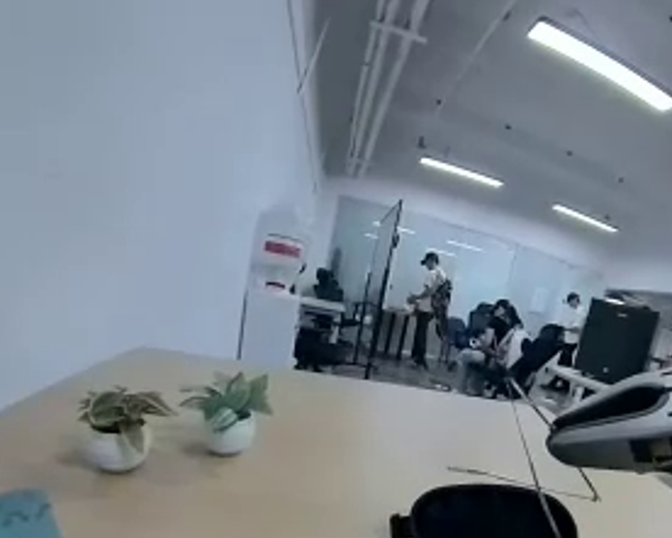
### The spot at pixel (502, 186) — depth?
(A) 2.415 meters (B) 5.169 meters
(B) 5.169 meters

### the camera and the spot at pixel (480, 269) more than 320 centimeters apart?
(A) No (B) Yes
(B) Yes

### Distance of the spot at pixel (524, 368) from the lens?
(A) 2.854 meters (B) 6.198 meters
(A) 2.854 meters

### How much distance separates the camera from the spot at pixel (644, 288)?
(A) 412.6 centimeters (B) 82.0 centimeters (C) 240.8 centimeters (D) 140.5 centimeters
(A) 412.6 centimeters

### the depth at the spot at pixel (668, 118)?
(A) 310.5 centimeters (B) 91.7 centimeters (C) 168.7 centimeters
(A) 310.5 centimeters

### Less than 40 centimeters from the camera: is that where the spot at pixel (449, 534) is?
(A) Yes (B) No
(A) Yes

